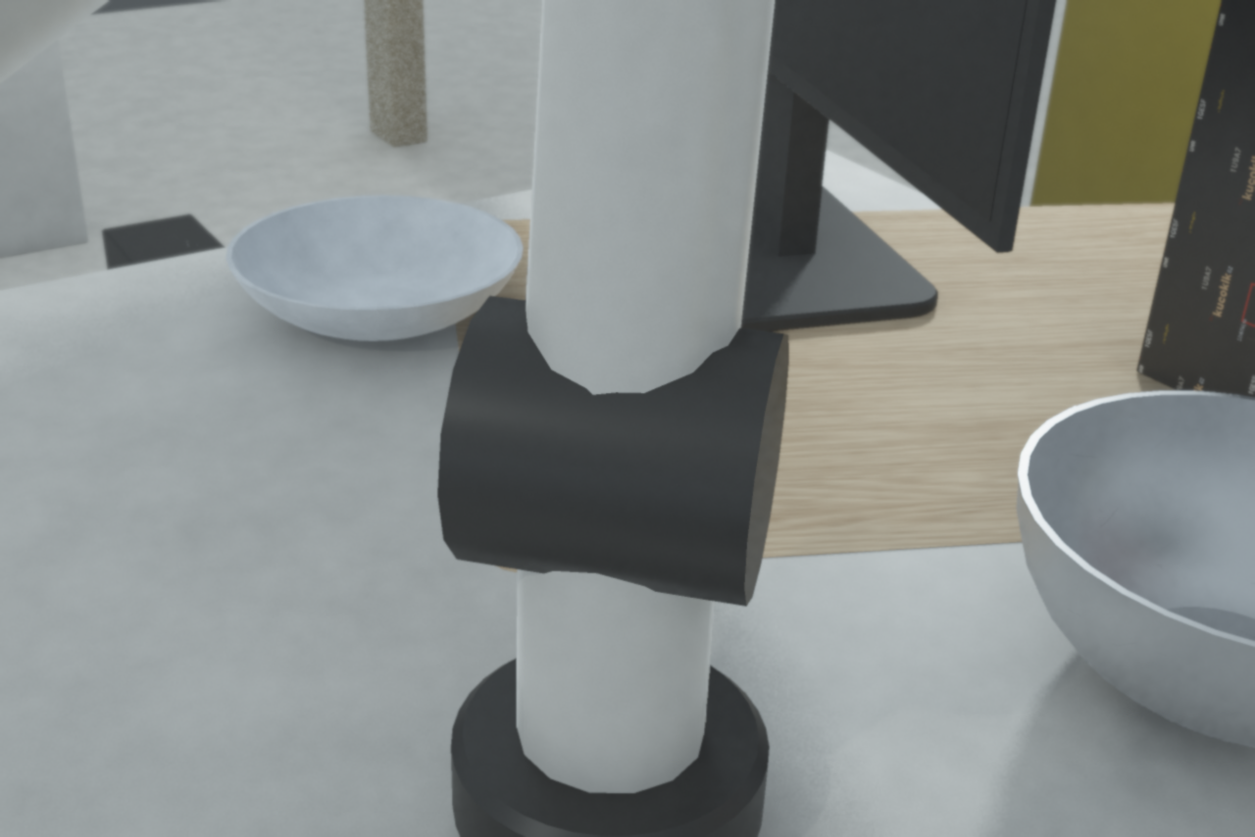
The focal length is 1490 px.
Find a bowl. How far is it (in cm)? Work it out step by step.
Location: (375, 265)
Opposite edges: (229, 268), (515, 268)
Size in pixels = 515 - 229 = 286 px
True size ≈ 15.8 cm
Distance = focal length × true size / size in pixels = 1490 × 15.8 / 286 = 82.3 cm
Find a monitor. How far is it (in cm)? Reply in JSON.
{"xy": [914, 115], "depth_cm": 71.2}
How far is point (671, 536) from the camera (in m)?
0.412
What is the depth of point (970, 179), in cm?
66.7
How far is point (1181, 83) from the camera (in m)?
2.711
